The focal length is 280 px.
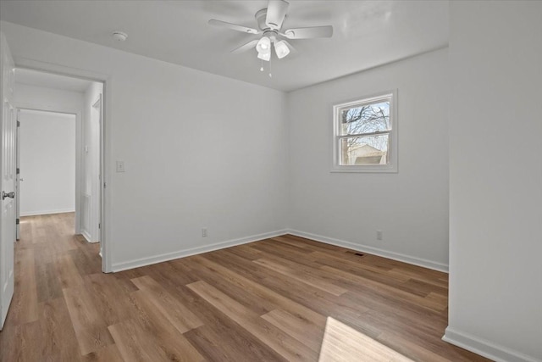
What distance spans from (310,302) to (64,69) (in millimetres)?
3256

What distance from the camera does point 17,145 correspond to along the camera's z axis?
14.0 ft

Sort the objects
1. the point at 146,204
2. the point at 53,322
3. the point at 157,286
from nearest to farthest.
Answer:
the point at 53,322 < the point at 157,286 < the point at 146,204

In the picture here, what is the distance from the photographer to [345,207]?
4133 millimetres

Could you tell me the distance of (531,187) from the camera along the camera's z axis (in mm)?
1584

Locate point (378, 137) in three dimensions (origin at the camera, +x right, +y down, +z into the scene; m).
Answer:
(1.44, -0.58, 3.83)

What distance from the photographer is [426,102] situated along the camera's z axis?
10.7ft

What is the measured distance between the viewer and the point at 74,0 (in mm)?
2234

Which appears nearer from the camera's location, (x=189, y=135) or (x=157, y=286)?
(x=157, y=286)

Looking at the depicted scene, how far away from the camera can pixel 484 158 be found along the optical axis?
1727mm

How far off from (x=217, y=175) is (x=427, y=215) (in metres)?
2.75

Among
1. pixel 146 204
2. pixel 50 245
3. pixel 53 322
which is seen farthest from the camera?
pixel 50 245

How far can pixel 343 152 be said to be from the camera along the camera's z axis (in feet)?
14.0

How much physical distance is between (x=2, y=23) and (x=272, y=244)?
382 cm

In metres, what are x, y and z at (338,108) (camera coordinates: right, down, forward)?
(1.01, -1.08, 4.26)

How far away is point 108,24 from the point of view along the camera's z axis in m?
2.59

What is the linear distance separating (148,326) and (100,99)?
10.3ft

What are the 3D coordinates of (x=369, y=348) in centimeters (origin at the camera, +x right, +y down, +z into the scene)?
(63, 107, 182)

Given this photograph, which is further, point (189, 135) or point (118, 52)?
point (189, 135)

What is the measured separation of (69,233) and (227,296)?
4.13 meters

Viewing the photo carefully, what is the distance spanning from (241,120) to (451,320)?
3490mm

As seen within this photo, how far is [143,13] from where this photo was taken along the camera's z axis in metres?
2.41

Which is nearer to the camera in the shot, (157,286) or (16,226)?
(157,286)
